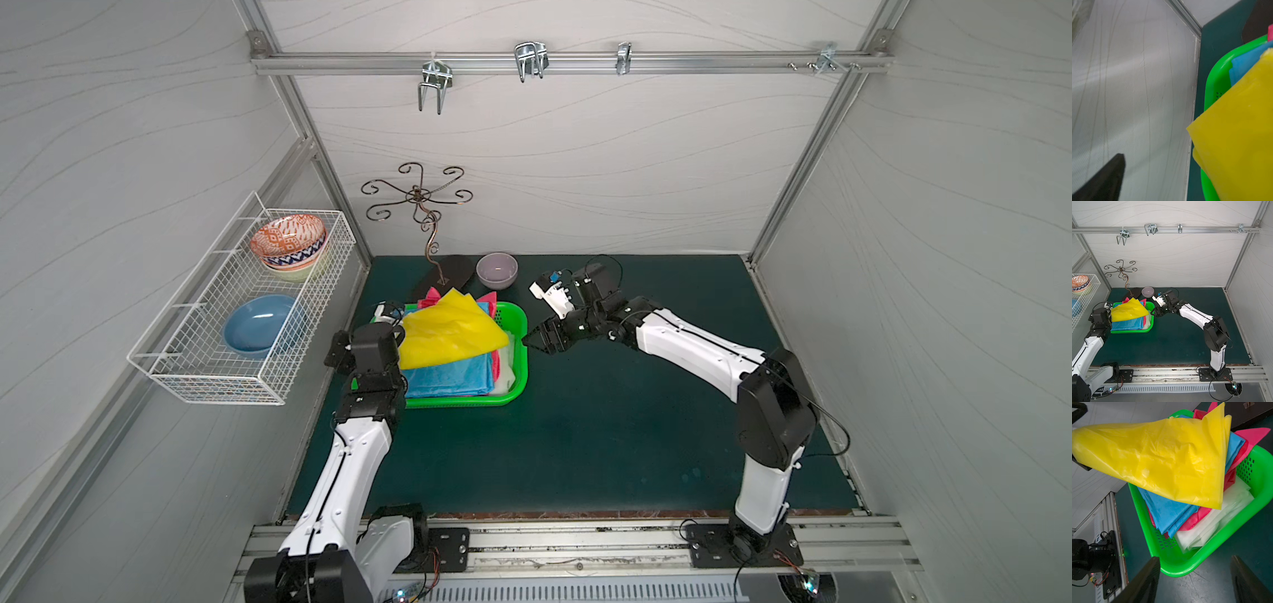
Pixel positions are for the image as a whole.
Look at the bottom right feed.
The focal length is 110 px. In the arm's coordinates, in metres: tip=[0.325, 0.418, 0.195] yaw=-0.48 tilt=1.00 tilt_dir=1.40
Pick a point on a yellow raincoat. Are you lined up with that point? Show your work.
Yellow raincoat: pixel (1166, 459)
Spot straight below the gripper: (1227, 564)
Error right in the picture ≈ -0.056 m
Error up in the picture ≈ 0.147 m
Picture right, in the arm's axes = (cos(yaw), sin(yaw)) = (cos(-0.48), sin(-0.48)) = (0.887, -0.462)
Picture up, in the arm's axes = (-sin(yaw), cos(yaw)) = (0.462, 0.887)
Move = error right × picture right + error up × picture up = -0.056 × (0.887, -0.462) + 0.147 × (0.462, 0.887) = (0.018, 0.156) m
Target = tip + move = (0.325, 0.418) + (0.018, 0.156) = (0.343, 0.574) m
Length of the move = √(0.018² + 0.156²) = 0.157 m
Lined up (within 0.02 m)? 0.157 ≥ 0.02, so no
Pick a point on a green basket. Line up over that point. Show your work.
Green basket: pixel (1270, 472)
Spot straight below the gripper: (1227, 564)
Error right in the picture ≈ 0.098 m
Error up in the picture ≈ 0.124 m
Picture right, in the arm's axes = (cos(yaw), sin(yaw)) = (cos(-0.48), sin(-0.48)) = (0.887, -0.462)
Picture up, in the arm's axes = (-sin(yaw), cos(yaw)) = (0.462, 0.887)
Move = error right × picture right + error up × picture up = 0.098 × (0.887, -0.462) + 0.124 × (0.462, 0.887) = (0.144, 0.065) m
Target = tip + move = (0.325, 0.418) + (0.144, 0.065) = (0.469, 0.483) m
Length of the move = √(0.144² + 0.065²) = 0.158 m
Lined up before moving (within 0.02 m)? 0.158 ≥ 0.02, so no
